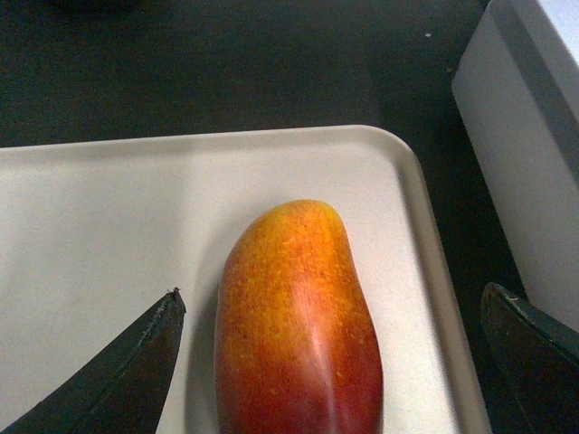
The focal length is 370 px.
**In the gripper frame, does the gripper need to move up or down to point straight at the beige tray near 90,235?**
Down.

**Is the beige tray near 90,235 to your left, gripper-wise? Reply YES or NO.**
YES.

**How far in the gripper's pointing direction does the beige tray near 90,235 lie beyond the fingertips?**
About 9.1 centimeters.

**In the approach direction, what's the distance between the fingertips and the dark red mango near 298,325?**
About 0.6 centimeters.

